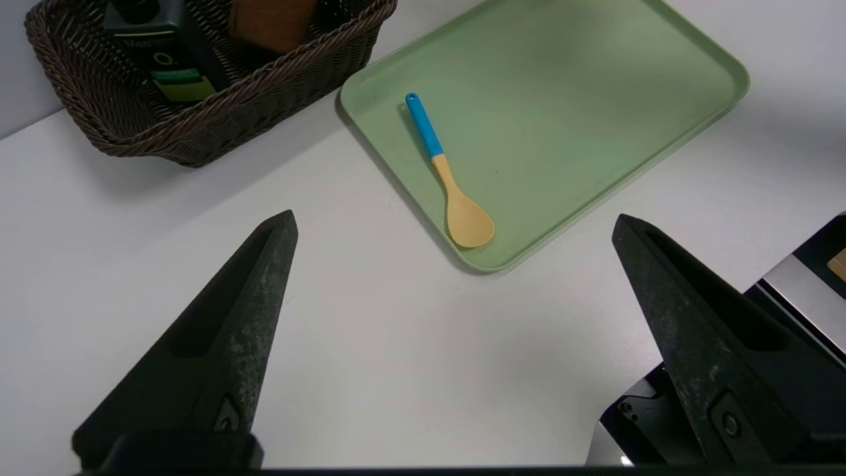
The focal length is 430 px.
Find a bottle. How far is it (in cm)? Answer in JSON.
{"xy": [151, 25], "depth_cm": 35.7}
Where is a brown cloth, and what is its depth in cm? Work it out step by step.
Position in the image: (268, 22)
Endpoints: (229, 27), (307, 27)
Size in the image = 307 − 229 = 78 px
Actual size ≈ 7.7 cm
Distance = focal length × actual size ÷ size in the image = 430 × 7.7 ÷ 78 = 42.4 cm
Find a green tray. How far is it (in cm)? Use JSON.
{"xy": [568, 86], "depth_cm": 46.2}
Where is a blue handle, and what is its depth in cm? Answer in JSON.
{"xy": [412, 100], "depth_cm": 43.9}
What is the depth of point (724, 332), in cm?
8.1
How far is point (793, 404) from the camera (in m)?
0.066
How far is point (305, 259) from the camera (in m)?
0.405
